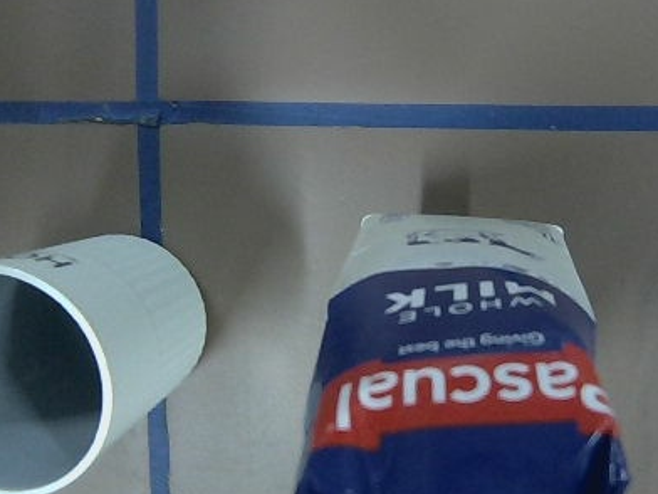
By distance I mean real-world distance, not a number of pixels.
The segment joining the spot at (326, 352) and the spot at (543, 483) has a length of 54 millimeters.
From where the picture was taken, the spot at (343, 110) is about 328 millimeters away.
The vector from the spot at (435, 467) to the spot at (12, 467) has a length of 222 millimeters.
